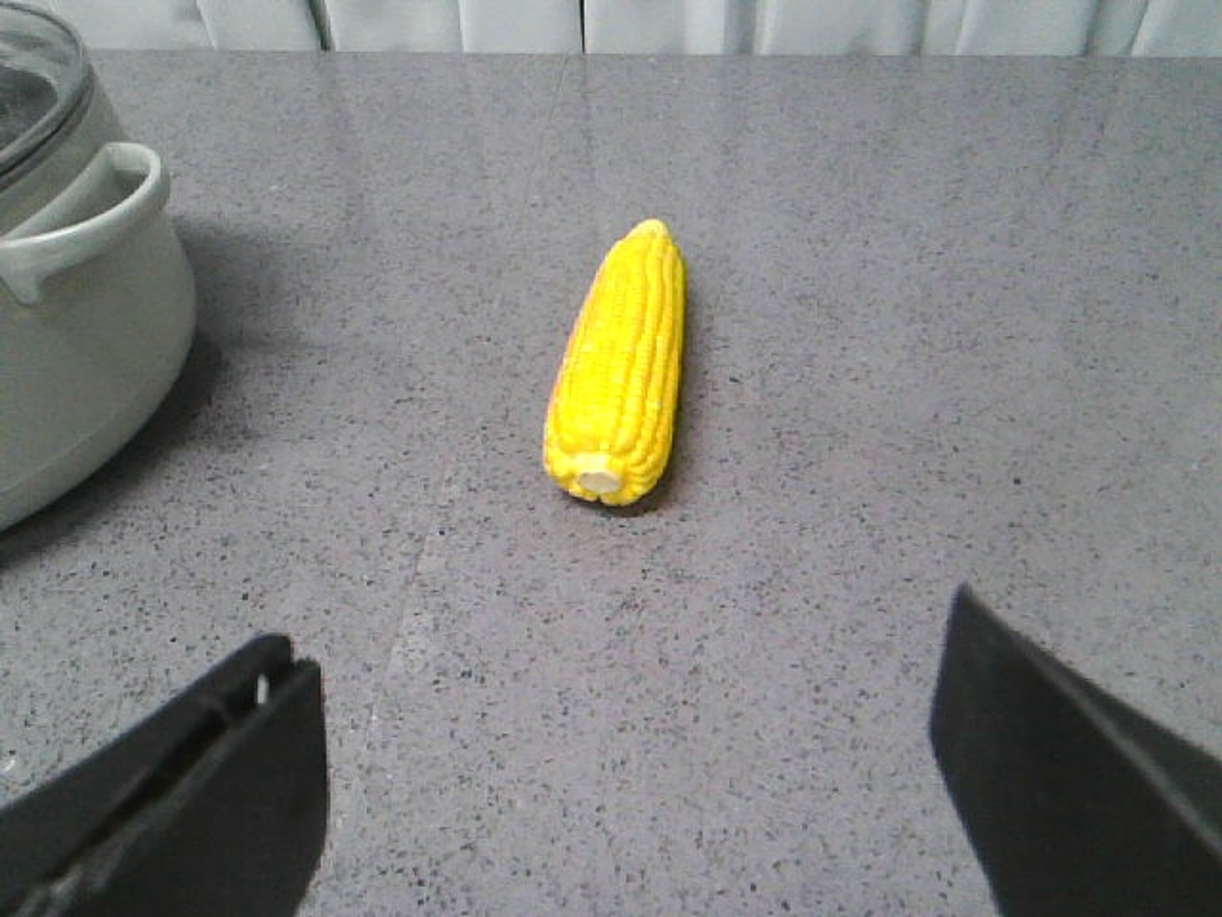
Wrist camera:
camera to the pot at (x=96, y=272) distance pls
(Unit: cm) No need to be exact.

35 cm

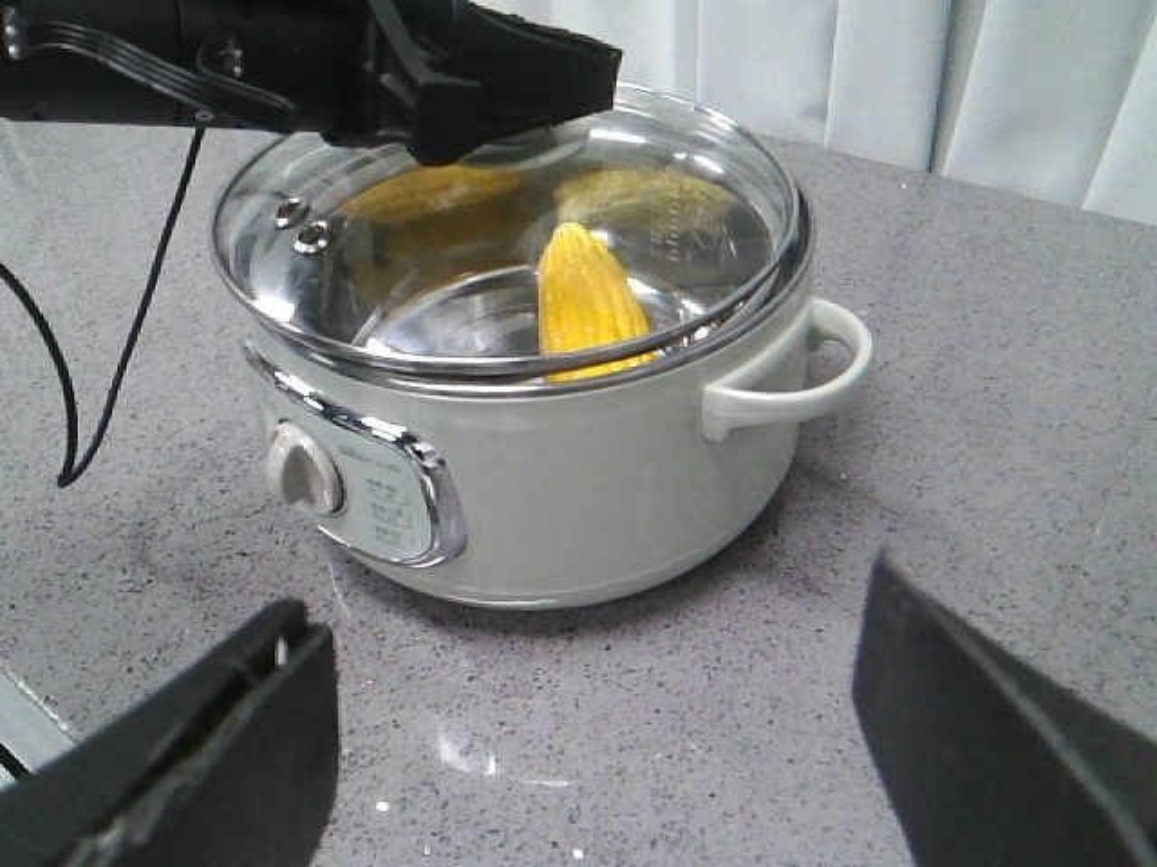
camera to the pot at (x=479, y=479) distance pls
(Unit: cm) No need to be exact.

31 cm

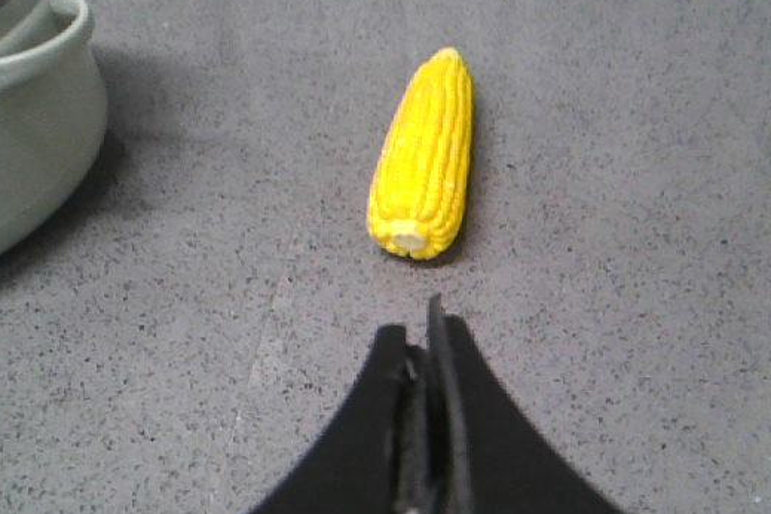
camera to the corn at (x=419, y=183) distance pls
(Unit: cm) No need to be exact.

38 cm

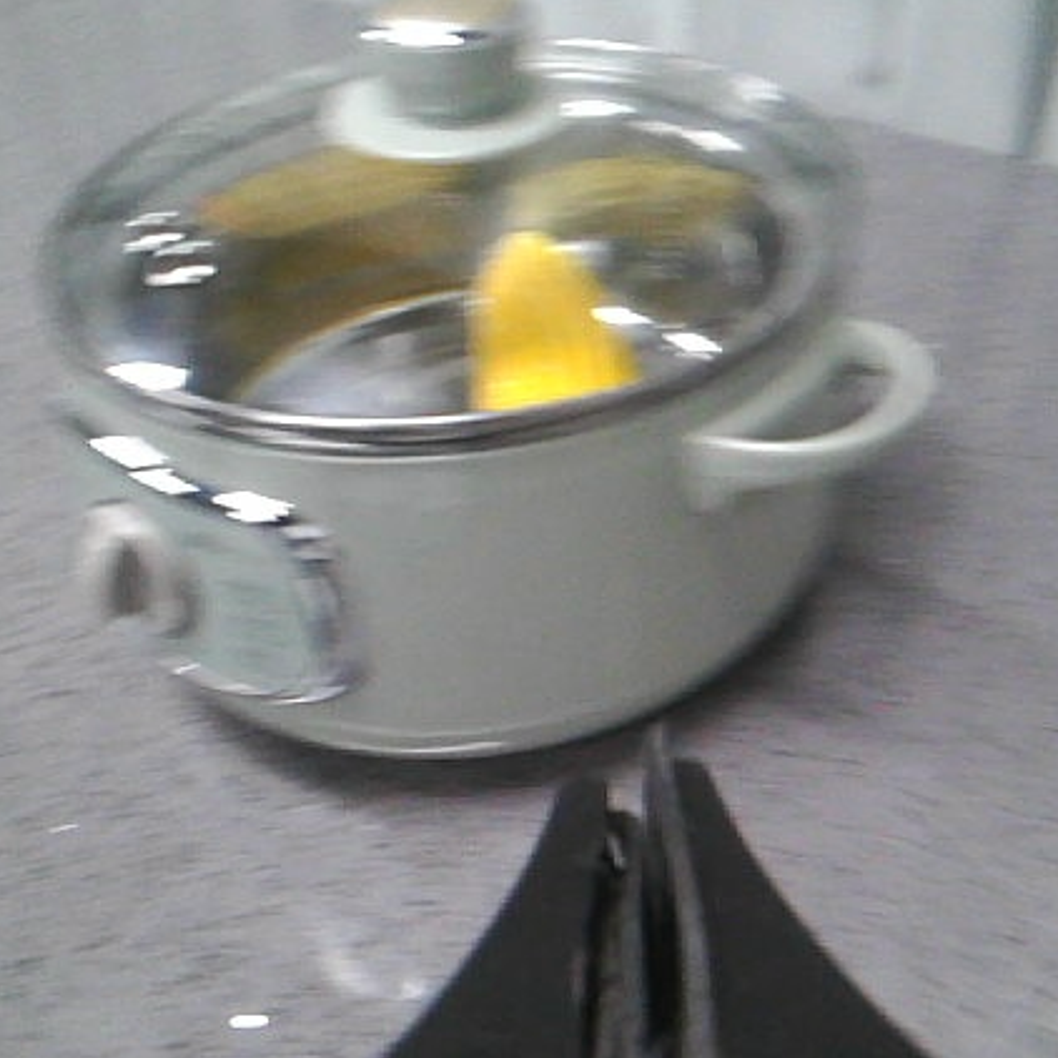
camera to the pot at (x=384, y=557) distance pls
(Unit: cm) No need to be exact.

31 cm

